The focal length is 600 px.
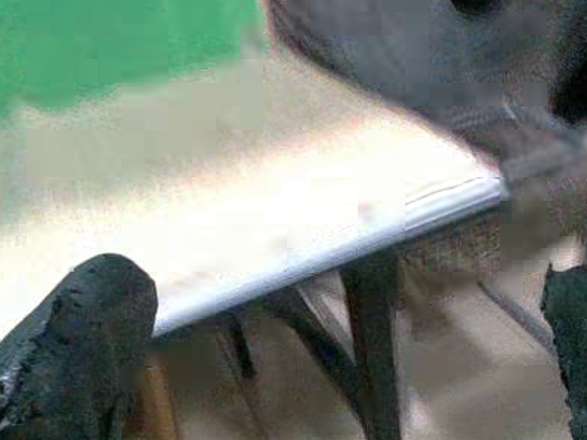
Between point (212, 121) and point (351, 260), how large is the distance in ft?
0.70

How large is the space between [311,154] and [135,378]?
1.072 ft

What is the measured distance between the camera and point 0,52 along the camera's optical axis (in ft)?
1.74

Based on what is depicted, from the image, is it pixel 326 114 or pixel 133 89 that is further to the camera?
pixel 133 89

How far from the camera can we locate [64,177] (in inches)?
17.25

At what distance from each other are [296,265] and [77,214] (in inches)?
6.25

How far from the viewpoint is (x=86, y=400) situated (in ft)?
0.24

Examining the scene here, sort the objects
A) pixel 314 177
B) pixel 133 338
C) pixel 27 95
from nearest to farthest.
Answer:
pixel 133 338, pixel 314 177, pixel 27 95

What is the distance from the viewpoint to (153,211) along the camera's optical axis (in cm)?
37.5

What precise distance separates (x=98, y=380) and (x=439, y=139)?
0.35 meters

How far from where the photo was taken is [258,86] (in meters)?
0.54

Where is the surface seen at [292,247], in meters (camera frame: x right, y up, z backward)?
(-0.001, -0.015, -0.321)

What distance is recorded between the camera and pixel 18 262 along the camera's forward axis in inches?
13.60

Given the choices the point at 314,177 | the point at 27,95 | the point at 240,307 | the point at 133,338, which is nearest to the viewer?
the point at 133,338

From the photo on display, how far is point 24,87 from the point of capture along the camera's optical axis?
549mm

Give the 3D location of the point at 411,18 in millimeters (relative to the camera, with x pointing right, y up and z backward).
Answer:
(146, 248, -744)

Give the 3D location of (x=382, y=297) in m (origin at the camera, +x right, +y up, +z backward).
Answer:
(0.062, -0.056, -0.418)

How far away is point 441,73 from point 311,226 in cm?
52.7

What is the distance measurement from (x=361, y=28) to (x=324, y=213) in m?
0.46

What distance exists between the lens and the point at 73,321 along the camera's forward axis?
0.07 m

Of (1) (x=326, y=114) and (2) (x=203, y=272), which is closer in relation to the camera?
(2) (x=203, y=272)

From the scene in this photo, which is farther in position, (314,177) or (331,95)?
(331,95)

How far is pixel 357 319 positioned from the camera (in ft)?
1.38
